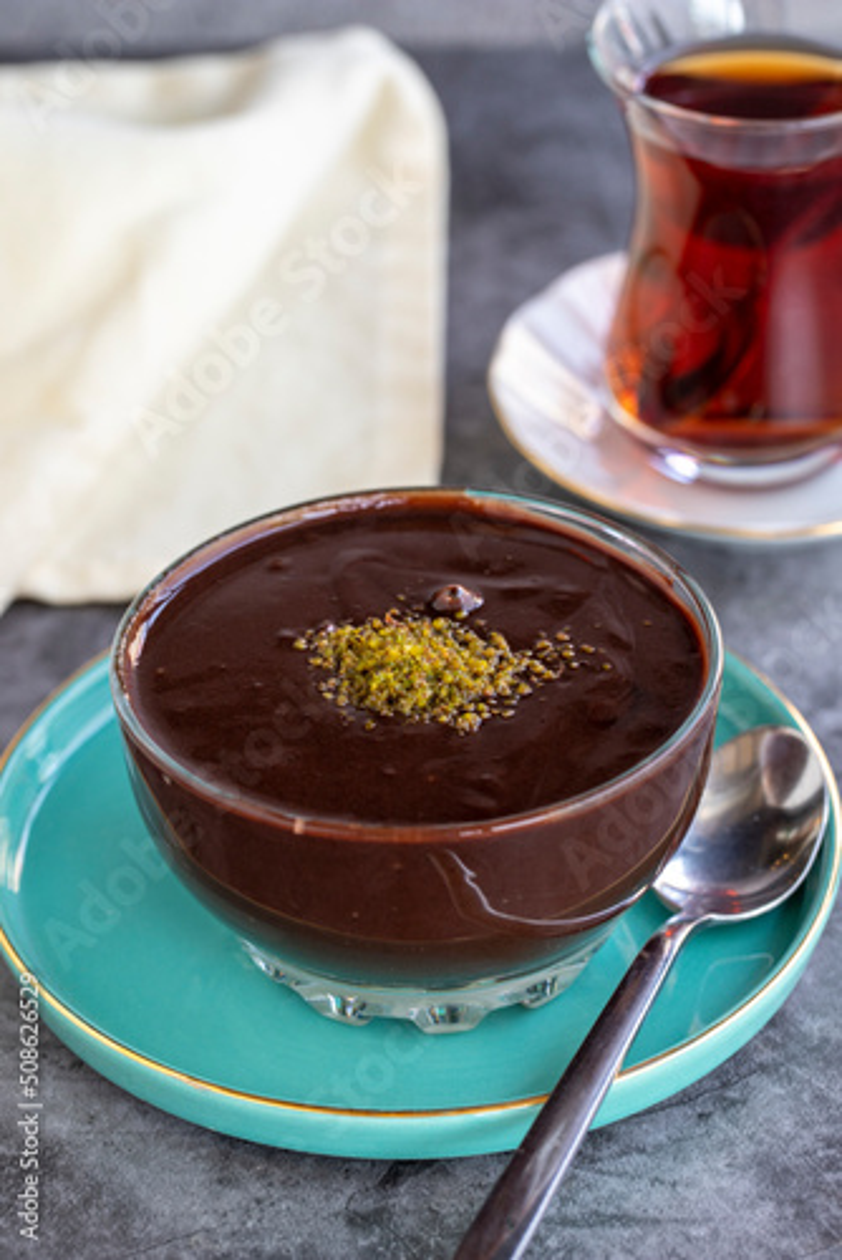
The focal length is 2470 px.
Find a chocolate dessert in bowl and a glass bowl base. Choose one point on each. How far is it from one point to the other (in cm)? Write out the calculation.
Chocolate dessert in bowl: pixel (419, 742), depth ≈ 41.8 cm
Glass bowl base: pixel (427, 1001), depth ≈ 42.5 cm
Offset in the image plane ≈ 4.5 cm
Depth offset = 42.5 - 41.8 = 0.7 cm
Distance = √(offset in the image plane² + depth offset²) = √(4.5² + 0.7²) = 4.6 cm
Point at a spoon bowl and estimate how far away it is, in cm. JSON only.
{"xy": [749, 827], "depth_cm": 46.8}
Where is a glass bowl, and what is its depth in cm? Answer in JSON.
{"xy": [434, 868], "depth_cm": 39.6}
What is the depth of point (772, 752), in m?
0.479
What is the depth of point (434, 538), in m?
0.475
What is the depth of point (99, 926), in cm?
45.6
